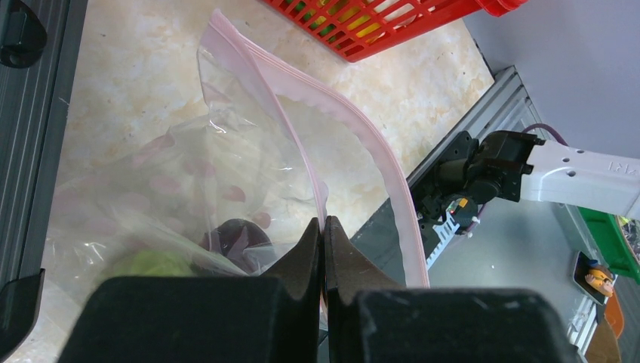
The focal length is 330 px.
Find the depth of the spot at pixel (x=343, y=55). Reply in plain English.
About 44.9 centimetres.
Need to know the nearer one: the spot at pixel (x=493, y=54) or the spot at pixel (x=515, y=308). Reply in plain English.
Closer: the spot at pixel (x=515, y=308)
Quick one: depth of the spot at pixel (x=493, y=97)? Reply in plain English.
62.4 centimetres or so.
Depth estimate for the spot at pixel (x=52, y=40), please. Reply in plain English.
Close to 17.4 centimetres.
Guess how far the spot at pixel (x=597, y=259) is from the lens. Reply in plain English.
73.6 centimetres from the camera.
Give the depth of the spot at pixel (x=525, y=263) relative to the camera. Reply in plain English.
63.4 centimetres from the camera.
